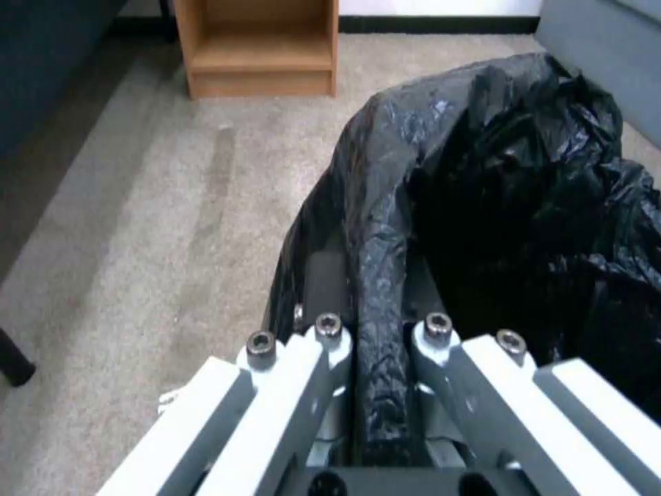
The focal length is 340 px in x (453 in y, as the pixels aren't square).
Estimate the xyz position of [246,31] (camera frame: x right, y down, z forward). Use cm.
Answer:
(-25.3, -49.8, 103.0)

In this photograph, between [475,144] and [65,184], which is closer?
[475,144]

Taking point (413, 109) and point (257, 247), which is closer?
point (413, 109)

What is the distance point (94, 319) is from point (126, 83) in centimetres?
65.6

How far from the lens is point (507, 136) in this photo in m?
0.162

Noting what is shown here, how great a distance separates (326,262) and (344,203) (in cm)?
2.5

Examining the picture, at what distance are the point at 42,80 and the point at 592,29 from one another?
1.388m

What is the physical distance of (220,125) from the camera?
0.841 metres

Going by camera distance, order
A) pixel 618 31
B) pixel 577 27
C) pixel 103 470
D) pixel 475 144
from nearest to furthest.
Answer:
pixel 475 144, pixel 103 470, pixel 618 31, pixel 577 27

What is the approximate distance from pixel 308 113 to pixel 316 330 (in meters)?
0.850

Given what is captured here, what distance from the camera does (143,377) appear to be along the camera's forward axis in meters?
0.454

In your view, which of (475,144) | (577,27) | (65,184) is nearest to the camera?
(475,144)

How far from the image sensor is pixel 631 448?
0.199 feet

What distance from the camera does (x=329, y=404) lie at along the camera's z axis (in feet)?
0.301

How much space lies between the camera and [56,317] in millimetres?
496

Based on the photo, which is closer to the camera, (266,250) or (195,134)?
(266,250)

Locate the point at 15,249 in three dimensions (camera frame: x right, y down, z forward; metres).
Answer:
(-0.534, 0.004, 0.566)

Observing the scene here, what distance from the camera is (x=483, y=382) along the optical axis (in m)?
0.075

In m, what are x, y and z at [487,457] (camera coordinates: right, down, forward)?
(0.036, 0.036, 0.075)

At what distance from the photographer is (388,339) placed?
92mm

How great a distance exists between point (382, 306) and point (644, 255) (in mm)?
190

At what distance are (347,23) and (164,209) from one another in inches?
35.04

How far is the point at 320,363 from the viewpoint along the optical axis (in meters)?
0.085
